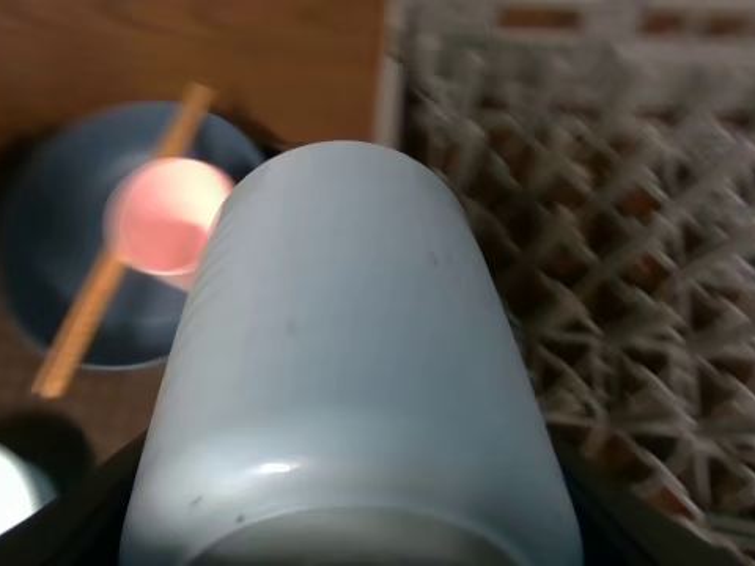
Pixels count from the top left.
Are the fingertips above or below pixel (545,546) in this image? above
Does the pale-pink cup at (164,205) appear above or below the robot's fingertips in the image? above
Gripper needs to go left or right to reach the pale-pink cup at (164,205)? left
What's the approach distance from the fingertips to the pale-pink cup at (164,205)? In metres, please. 0.24
